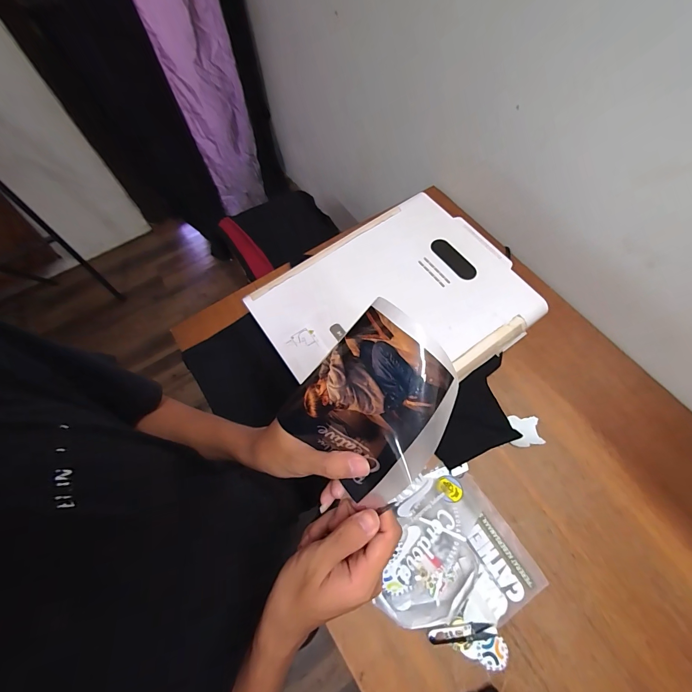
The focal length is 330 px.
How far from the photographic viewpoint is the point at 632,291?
754 millimetres

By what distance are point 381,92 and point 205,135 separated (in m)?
0.95

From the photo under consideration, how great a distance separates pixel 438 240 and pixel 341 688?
152.7cm

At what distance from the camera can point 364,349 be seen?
25.6 centimetres

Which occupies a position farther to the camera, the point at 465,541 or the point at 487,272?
the point at 487,272

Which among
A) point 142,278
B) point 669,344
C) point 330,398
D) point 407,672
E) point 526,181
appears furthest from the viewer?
point 142,278

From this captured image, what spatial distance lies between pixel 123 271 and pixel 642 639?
91.72 inches

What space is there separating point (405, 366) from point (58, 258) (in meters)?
2.09

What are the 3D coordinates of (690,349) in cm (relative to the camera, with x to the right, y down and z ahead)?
(72.8, 0.7, 70.0)

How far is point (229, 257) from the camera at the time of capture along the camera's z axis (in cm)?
185.4

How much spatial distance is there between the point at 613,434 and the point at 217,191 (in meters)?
2.09

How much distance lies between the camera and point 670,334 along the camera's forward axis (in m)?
0.72

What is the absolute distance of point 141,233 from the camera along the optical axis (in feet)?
6.23

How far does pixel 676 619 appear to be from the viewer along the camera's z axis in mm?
607

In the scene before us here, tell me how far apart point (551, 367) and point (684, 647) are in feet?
1.78

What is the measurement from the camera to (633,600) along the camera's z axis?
61.8cm

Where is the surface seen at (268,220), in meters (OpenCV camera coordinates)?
(-0.318, -0.513, 1.358)

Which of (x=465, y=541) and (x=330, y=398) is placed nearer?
(x=330, y=398)

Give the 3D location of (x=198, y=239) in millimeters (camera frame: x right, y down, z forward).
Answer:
(-856, -617, 1926)

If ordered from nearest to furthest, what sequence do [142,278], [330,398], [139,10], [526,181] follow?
[330,398]
[526,181]
[139,10]
[142,278]

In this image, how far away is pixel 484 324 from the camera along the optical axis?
0.66 meters

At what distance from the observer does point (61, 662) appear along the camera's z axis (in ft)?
0.88

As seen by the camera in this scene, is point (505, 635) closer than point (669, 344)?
Yes
